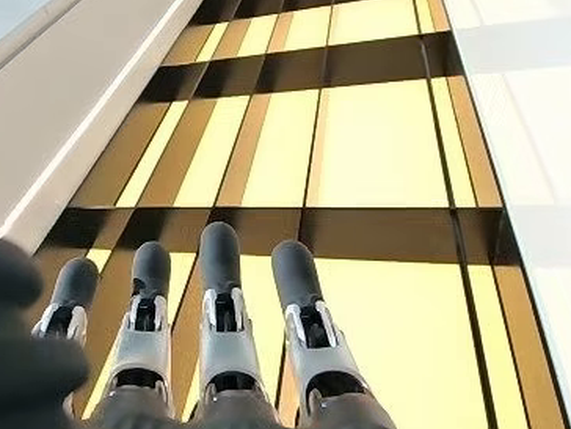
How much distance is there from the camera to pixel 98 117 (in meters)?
1.02

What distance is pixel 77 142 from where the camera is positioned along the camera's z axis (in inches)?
37.11

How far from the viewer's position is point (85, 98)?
3.181 feet

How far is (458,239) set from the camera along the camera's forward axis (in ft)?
2.54

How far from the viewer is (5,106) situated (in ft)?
2.43

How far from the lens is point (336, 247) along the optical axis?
2.598 ft

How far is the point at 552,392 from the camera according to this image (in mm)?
595
